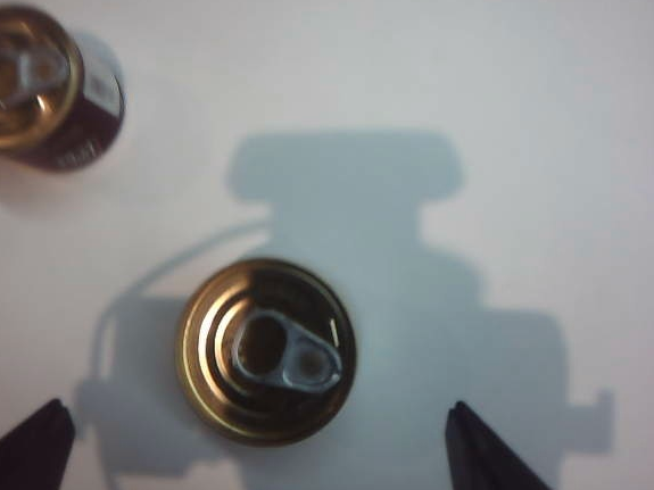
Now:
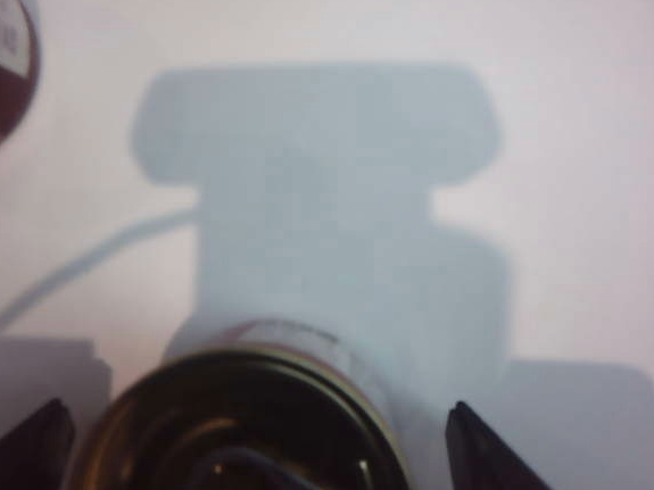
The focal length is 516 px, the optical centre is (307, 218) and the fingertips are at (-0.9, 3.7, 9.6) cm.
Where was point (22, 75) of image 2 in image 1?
[116, 116]
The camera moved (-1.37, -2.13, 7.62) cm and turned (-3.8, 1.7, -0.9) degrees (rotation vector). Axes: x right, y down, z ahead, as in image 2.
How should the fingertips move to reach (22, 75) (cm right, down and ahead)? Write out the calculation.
In image 1: (116, 116)
Lens distortion: small
Corrected for the turn = (116, 116) rotated by (3.8, -1.7, 0.9) degrees = (97, 75)
Parallax in x = 97 − 22 = 75 px
Pixels from centre = 97 − 307 = -210 px
Depth = (focal length × move right − pixels from centre × move ahead) / parallax = (516 × (-1.37) − (-210) × 7.62) / 75 = (-706.92 − (-1600.2)) / 75 = 893.28 / 75 = 11.9 cm
Right of the camera = (x − centre x) × depth / focal length = (22 − 307) × 11.9 / 516 = -6.6 cm
Down from the camera = (y − centre y) × depth / focal length = (75 − 218) × 11.9 / 516 = -3.3 cm
Offset = (right, down, depth) − fingertips = (-6.6, -3.3, 11.9) − (-0.9, 3.7, 9.6) = (-5.7, -7.0, 2.3) cm
Would the fingertips close on that exact spot? no
